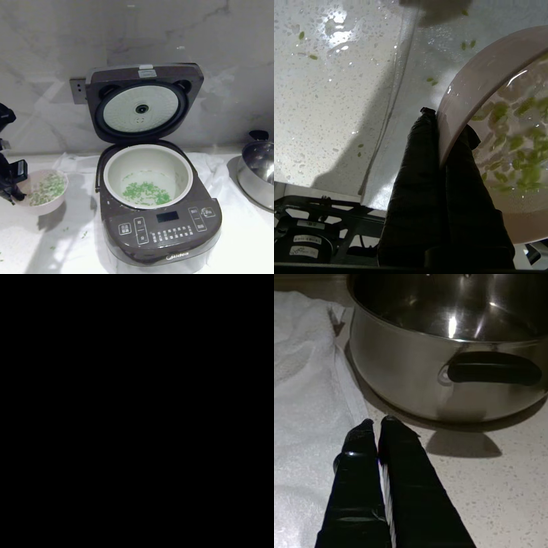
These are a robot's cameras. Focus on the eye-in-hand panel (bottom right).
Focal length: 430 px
Given the point at (x=307, y=355) and the point at (x=288, y=524), the farther one from the lens is the point at (x=307, y=355).
The nearer to the camera, of the point at (x=370, y=319) and the point at (x=403, y=317), is the point at (x=370, y=319).
Weighing the point at (x=517, y=328) against the point at (x=512, y=367) for camera distance, the nearer is the point at (x=512, y=367).
The camera depth at the point at (x=439, y=301) is 577 mm.
